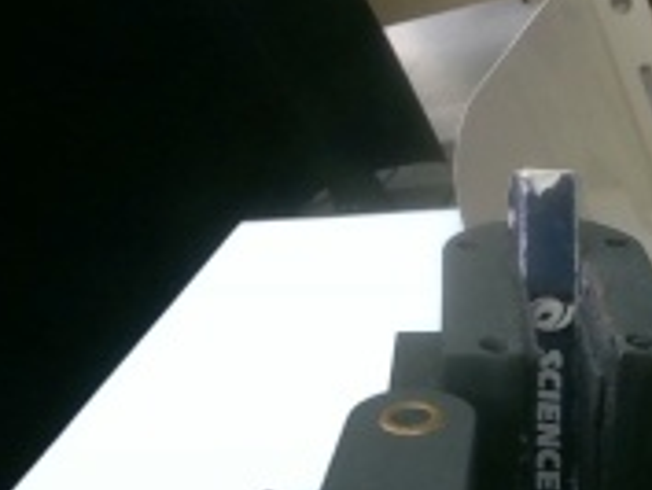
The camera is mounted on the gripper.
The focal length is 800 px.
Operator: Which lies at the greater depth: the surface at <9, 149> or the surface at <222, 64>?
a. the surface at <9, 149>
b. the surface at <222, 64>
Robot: b
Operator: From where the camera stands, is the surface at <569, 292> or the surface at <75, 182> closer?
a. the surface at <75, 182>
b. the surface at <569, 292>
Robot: b
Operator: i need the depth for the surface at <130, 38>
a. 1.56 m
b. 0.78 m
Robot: a
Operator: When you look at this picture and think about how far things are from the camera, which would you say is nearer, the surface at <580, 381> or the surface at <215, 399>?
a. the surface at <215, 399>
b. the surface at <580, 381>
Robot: b
